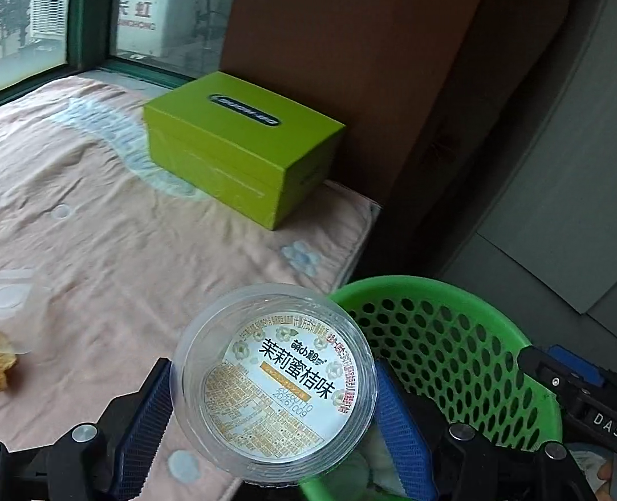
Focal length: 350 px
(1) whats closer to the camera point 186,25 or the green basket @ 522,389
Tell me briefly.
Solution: Pretty sure it's the green basket @ 522,389.
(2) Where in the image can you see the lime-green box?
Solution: 243,150
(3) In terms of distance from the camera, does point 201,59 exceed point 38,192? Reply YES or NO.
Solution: YES
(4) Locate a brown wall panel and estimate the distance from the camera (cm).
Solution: 357,30, 36 centimetres
